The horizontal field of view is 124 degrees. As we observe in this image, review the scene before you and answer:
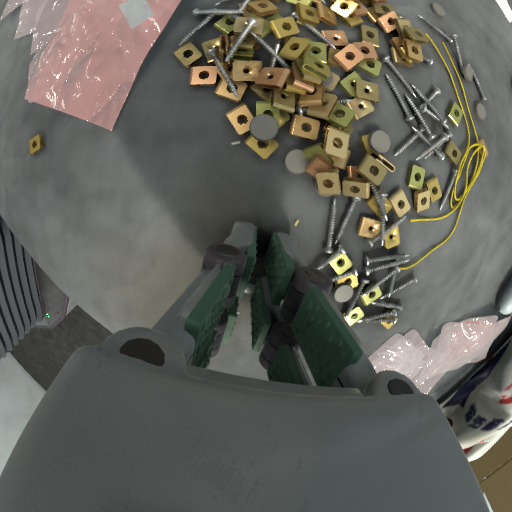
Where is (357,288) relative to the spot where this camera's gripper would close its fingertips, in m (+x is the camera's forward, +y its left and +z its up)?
(0.028, -0.073, -0.010)

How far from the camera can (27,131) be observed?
0.338 feet

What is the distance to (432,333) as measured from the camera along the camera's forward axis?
18.0 cm

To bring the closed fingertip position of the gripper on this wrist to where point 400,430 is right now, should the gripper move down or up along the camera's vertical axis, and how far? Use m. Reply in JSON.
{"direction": "down", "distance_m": 0.019}

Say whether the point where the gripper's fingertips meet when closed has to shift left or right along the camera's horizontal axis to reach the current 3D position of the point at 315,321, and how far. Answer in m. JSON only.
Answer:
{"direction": "right", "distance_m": 0.021}

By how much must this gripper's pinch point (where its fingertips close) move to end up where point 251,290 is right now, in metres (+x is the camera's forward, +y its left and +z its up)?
(0.019, 0.001, -0.009)

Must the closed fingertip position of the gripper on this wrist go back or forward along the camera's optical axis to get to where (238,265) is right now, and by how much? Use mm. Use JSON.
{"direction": "back", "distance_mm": 46}

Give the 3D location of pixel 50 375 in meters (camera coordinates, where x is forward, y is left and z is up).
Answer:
(1.144, 1.553, -0.903)

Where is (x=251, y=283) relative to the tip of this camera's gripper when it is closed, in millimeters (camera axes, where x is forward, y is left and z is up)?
(21, 1, -4)

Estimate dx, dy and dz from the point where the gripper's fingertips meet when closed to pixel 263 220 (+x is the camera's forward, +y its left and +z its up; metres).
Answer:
(0.009, -0.006, 0.034)

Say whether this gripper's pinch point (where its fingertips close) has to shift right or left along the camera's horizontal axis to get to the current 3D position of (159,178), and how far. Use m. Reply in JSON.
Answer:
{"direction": "left", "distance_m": 0.055}

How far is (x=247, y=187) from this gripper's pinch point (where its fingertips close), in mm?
52

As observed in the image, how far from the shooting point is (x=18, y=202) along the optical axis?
4.89 inches

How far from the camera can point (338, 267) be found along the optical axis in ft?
0.475

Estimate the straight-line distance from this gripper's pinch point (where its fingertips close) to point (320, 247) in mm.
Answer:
48

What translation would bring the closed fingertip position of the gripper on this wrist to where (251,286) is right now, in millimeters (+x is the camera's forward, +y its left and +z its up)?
(17, 1, -6)

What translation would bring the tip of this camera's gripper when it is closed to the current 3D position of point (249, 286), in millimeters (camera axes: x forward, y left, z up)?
(17, 3, -6)
